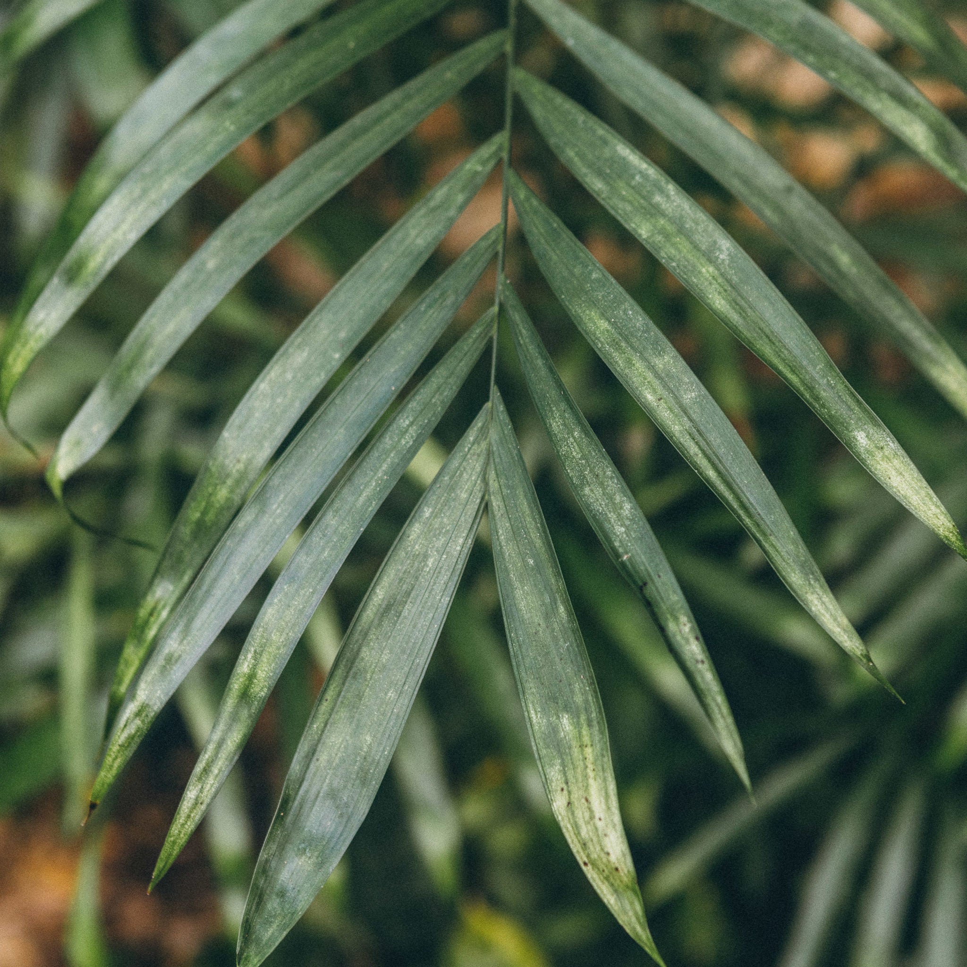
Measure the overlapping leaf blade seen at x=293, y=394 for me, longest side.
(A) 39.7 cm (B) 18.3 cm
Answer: (B)
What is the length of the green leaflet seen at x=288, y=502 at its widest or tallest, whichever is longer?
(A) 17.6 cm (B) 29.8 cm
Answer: (A)
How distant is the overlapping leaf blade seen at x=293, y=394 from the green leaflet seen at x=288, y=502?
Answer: 3.0 cm
